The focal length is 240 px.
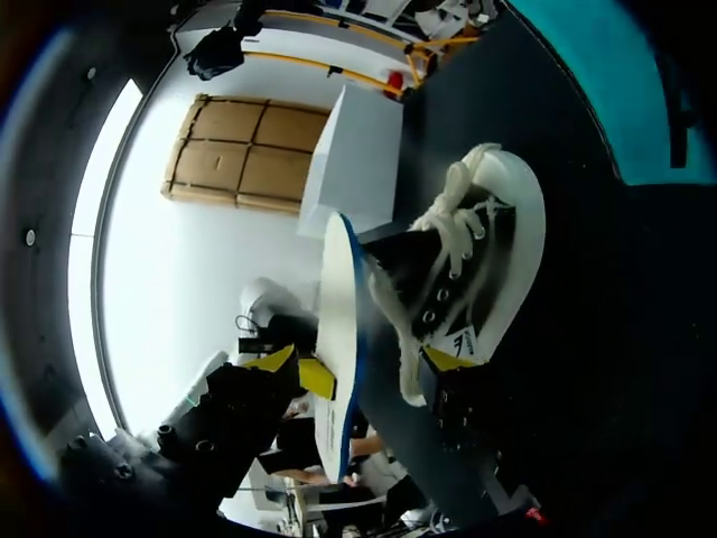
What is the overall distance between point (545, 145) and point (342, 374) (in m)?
0.26

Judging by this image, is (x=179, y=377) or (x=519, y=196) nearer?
(x=519, y=196)

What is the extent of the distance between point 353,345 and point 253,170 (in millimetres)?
1510

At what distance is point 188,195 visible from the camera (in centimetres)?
117.9

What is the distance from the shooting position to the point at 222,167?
48.94 inches

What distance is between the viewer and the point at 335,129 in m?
0.39

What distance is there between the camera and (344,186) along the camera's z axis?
1.302 feet

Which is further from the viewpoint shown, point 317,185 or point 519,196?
point 317,185

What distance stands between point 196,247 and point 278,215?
0.60 meters

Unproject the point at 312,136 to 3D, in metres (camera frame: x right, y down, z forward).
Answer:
(-0.325, -0.875, 1.403)

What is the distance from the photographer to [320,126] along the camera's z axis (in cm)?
141.8

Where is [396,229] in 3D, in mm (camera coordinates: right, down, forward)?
(63, -66, 414)

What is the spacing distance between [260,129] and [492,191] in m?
1.63

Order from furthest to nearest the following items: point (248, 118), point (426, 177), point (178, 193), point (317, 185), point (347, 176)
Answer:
point (248, 118) > point (178, 193) > point (317, 185) > point (347, 176) > point (426, 177)

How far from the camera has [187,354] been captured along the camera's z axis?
126.2cm

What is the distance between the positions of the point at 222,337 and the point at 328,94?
1.95 m

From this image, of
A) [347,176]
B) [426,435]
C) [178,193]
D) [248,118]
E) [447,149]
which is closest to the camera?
[426,435]

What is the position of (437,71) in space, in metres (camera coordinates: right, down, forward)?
(0.147, -0.372, 0.319)

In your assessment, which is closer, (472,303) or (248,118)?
(472,303)

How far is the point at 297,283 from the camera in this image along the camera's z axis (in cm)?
154.0

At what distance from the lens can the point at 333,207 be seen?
392 mm

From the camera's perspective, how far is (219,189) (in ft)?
4.11

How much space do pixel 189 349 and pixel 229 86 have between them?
2.02 meters
